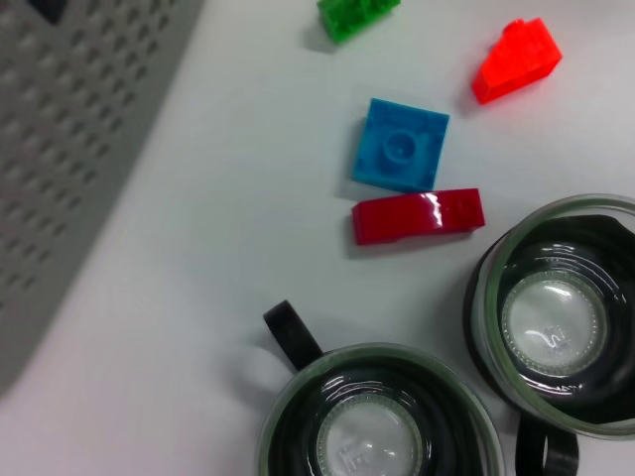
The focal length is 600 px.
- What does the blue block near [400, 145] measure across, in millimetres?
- 32 millimetres
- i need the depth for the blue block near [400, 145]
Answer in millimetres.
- 240 millimetres
